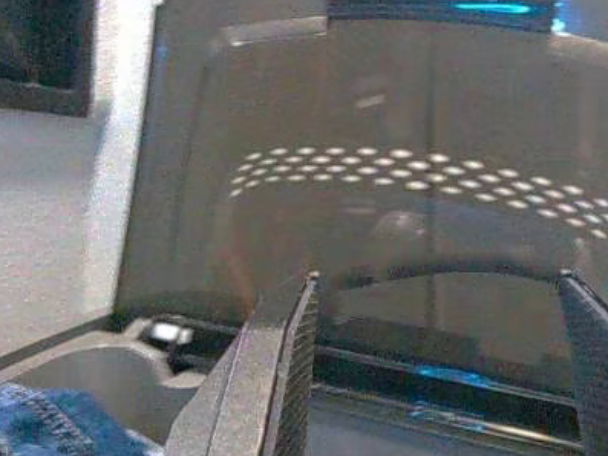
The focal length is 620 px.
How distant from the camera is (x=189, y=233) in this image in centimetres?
46.5

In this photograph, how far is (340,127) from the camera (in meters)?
0.419

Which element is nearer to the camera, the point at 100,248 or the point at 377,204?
the point at 377,204

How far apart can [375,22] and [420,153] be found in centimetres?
9.1

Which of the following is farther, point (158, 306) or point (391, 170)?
point (158, 306)

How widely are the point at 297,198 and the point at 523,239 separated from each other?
0.157 metres

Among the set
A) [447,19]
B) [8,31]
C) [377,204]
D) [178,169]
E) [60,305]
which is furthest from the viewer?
[60,305]

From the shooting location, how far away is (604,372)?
8.7 centimetres

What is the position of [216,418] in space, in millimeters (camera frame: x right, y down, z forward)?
(-10, 23, 77)

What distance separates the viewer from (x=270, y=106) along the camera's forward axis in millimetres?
436

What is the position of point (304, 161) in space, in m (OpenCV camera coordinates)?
(0.001, -0.047, 0.433)

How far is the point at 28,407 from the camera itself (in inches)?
12.44

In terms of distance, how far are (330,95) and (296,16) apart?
0.060 meters

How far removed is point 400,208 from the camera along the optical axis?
41.4cm

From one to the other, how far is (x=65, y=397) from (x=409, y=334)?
0.211m

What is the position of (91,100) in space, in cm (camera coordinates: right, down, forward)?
(-21.4, -13.1, 64.7)

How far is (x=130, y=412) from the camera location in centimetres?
43.3

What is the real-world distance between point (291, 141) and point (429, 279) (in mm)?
135

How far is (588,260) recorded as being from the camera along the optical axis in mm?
370

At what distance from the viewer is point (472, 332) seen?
15.75 inches

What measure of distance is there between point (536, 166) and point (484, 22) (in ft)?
0.316

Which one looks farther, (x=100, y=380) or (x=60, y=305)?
(x=60, y=305)

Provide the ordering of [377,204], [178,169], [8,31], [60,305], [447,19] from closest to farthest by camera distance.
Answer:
[447,19] < [377,204] < [178,169] < [8,31] < [60,305]
